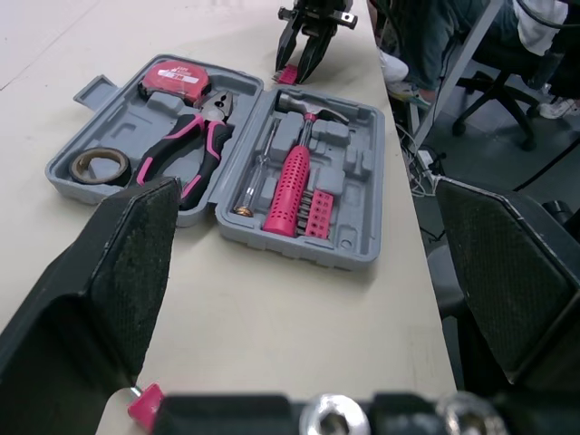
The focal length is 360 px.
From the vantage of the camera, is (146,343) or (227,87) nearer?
(146,343)

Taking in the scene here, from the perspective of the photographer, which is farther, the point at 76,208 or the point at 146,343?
the point at 76,208

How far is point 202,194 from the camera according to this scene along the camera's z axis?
0.270 m

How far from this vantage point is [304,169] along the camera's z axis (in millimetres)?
295

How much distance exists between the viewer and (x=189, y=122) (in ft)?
0.973

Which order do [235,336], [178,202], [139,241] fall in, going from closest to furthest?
1. [139,241]
2. [178,202]
3. [235,336]

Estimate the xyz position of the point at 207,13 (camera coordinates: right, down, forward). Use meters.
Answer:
(-0.120, -0.294, 0.503)

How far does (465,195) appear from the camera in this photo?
0.276 ft

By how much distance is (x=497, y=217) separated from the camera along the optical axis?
71 millimetres

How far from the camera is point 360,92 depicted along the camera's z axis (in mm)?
422

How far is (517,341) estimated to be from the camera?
6.6 centimetres

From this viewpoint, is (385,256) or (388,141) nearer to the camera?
(385,256)

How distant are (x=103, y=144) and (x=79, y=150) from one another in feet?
0.073

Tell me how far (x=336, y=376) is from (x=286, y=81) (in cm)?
31.5

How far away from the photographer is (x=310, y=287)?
0.247 meters

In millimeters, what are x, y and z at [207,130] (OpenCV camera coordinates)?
(-72, -74, 304)

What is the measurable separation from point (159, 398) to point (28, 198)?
0.670 feet

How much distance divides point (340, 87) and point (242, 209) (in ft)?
0.789

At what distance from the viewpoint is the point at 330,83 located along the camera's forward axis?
1.387 feet

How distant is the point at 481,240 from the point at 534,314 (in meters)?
0.019

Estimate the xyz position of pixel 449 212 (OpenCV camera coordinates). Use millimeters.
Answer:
(42, -1, 92)

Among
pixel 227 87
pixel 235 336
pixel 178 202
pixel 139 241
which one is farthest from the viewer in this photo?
pixel 227 87

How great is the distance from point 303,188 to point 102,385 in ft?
0.758
